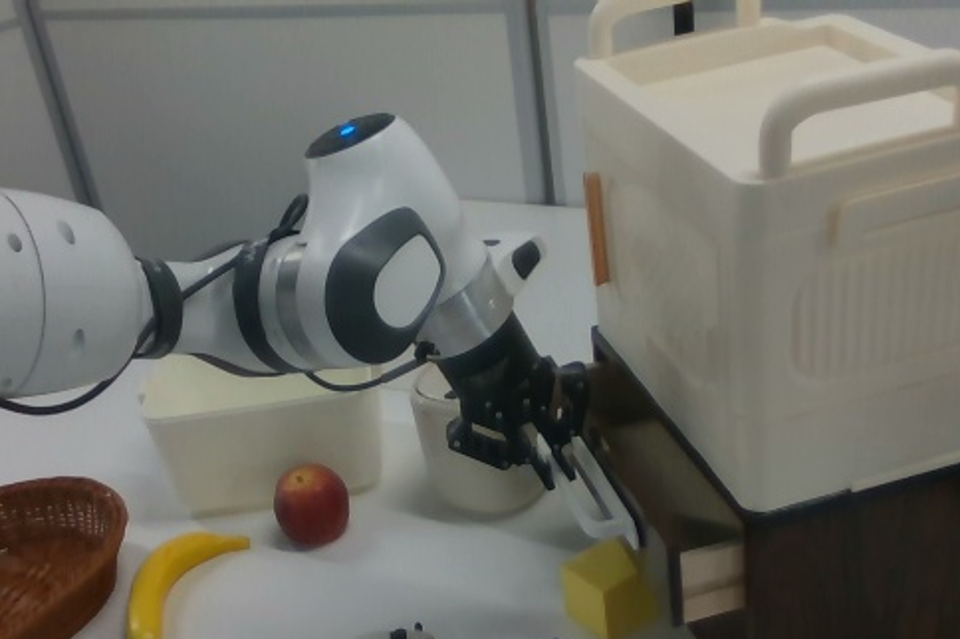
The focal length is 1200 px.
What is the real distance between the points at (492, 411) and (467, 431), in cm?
3.5
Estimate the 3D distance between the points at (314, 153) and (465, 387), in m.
0.214
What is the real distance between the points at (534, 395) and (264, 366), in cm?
23.0
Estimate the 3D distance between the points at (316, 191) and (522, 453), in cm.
29.9
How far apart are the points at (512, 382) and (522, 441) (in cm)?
7.4
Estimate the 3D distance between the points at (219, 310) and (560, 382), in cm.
28.6
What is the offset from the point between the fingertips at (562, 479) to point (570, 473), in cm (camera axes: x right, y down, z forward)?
0.6, -0.5, -1.7
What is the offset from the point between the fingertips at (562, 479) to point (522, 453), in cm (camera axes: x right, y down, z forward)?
-3.5, -2.2, -3.7
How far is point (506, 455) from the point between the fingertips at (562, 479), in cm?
6.2
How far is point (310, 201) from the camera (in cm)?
81.6
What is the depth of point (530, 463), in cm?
101.9
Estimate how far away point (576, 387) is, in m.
0.977
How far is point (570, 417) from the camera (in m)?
0.994
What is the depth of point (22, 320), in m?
0.590
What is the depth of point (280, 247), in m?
0.822
